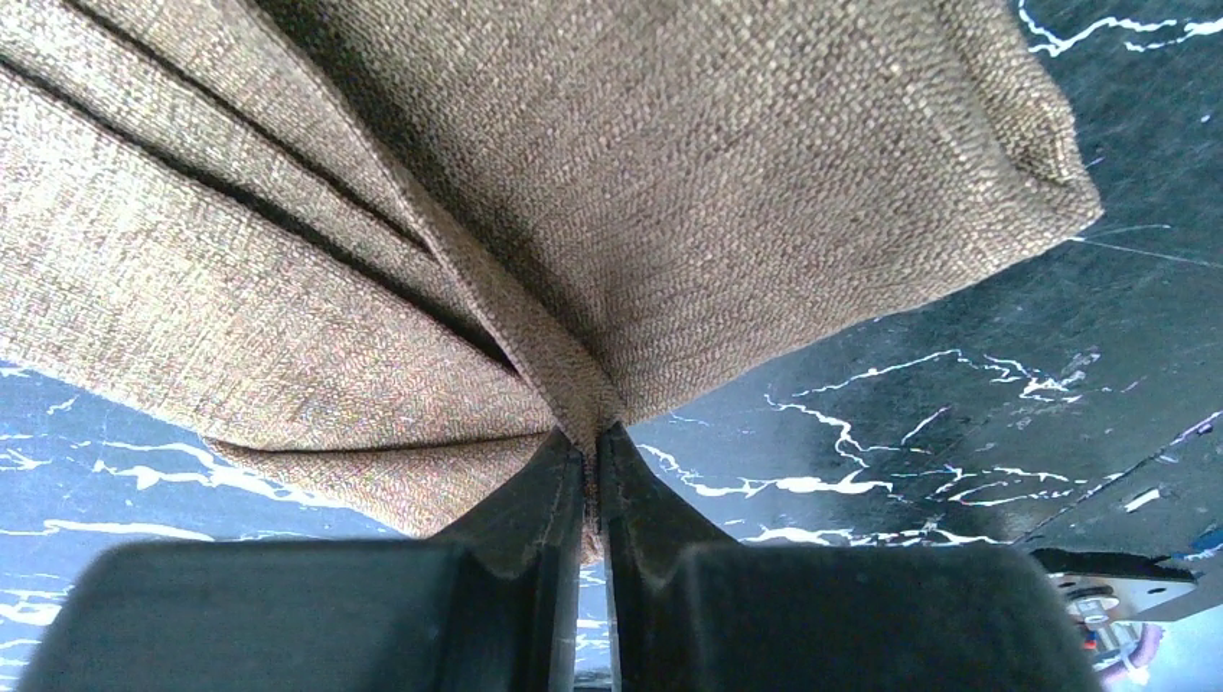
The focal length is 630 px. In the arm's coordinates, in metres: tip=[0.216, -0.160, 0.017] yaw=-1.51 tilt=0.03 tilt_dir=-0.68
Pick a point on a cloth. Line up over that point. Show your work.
Cloth: pixel (410, 229)
Going straight down, the gripper lands at: (590, 425)
Error right in the image ≈ -0.029 m
Error up in the image ≈ 0.059 m
Image right, in the arm's axes = (cos(yaw), sin(yaw)) = (cos(-1.51), sin(-1.51)) = (0.061, -0.998)
Image up, in the arm's axes = (-sin(yaw), cos(yaw)) = (0.998, 0.061)
Move = error right × image right + error up × image up = -0.029 × (0.061, -0.998) + 0.059 × (0.998, 0.061) = (0.057, 0.033) m
New position = tip + move = (0.216, -0.160) + (0.057, 0.033) = (0.273, -0.127) m
Distance to move = √(0.057² + 0.033²) = 0.066 m
Lined up already (within 0.02 m)? 0.066 ≥ 0.02, so no
